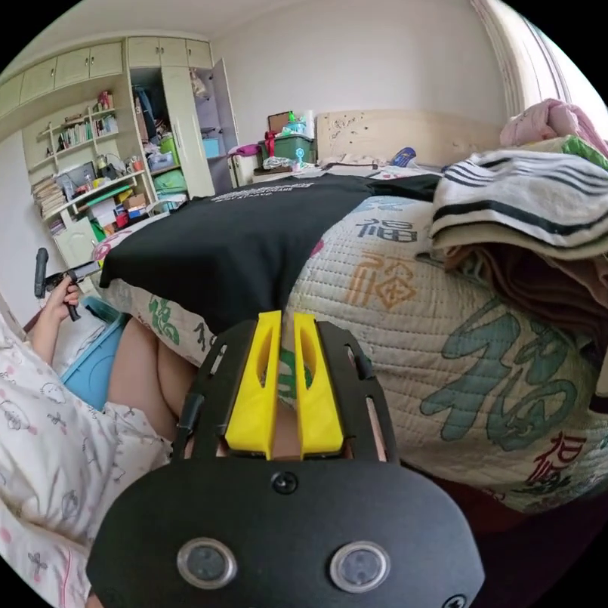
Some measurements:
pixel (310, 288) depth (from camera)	13.4 in
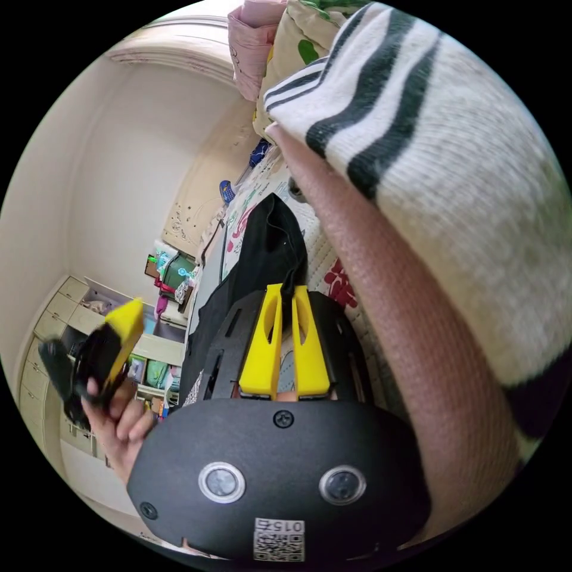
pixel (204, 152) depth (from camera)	81.6 in
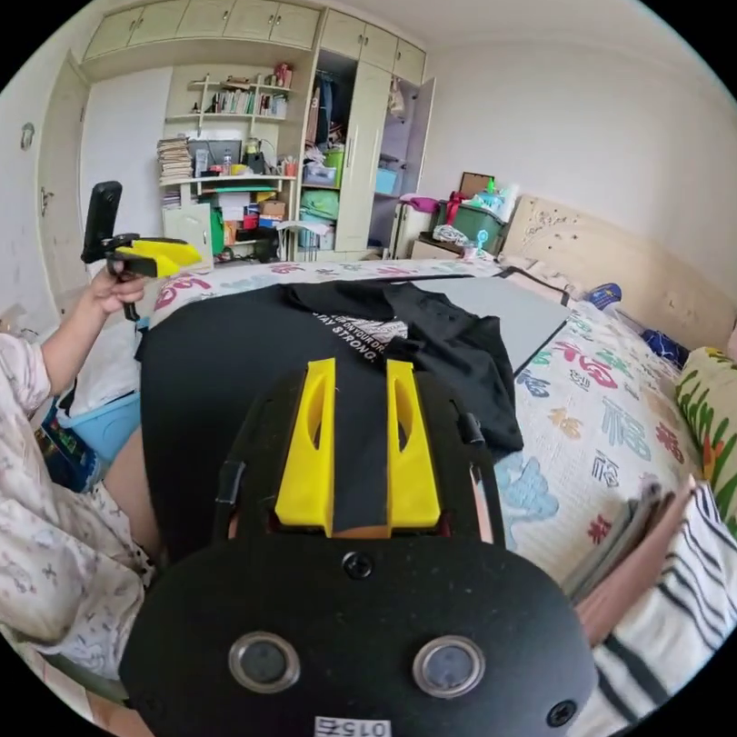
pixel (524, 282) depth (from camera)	74.8 in
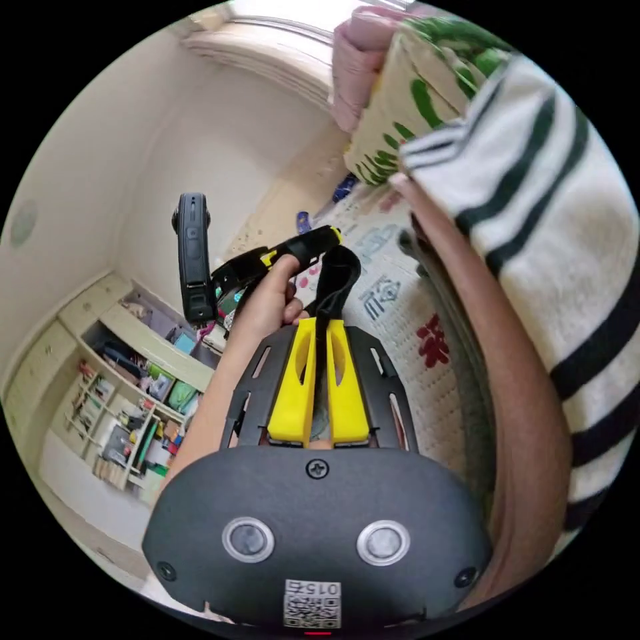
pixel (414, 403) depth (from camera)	8.1 in
